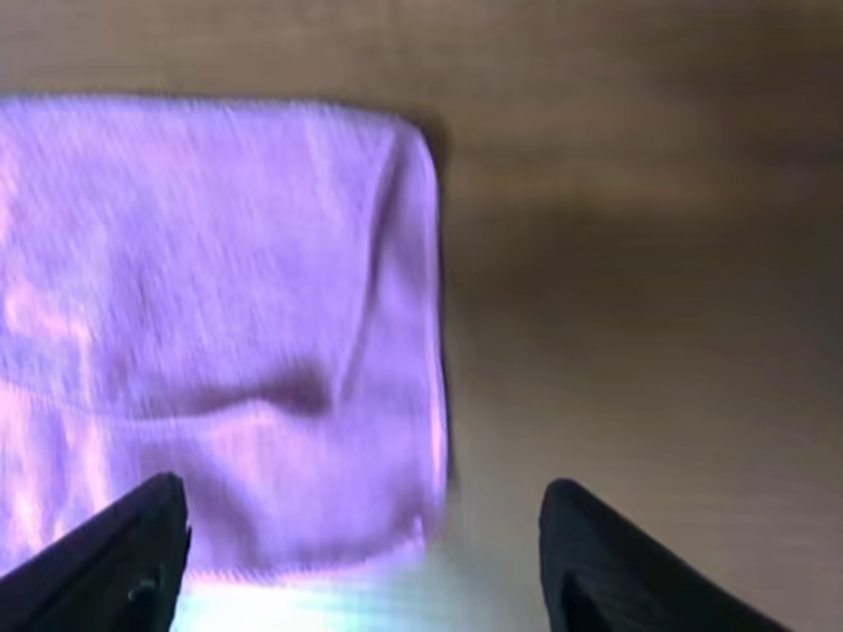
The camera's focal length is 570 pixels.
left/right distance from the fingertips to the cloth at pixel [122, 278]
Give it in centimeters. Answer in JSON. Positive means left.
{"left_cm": 9.0}
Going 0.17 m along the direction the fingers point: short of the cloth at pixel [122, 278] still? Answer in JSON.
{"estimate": false}
